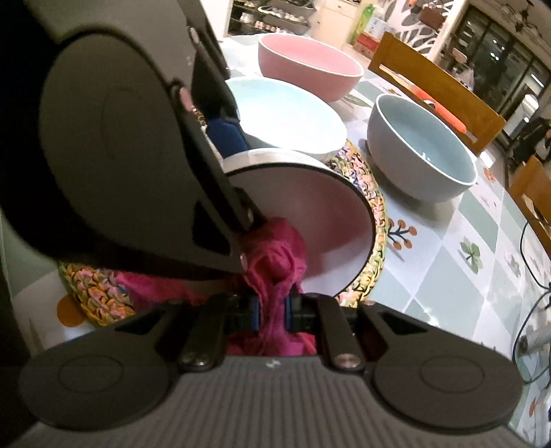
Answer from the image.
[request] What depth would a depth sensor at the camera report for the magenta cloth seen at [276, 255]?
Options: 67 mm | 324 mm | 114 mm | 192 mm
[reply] 114 mm
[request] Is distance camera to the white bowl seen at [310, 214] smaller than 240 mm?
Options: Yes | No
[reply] Yes
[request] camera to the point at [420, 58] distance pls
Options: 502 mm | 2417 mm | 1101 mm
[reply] 502 mm
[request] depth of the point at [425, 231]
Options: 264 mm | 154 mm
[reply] 264 mm
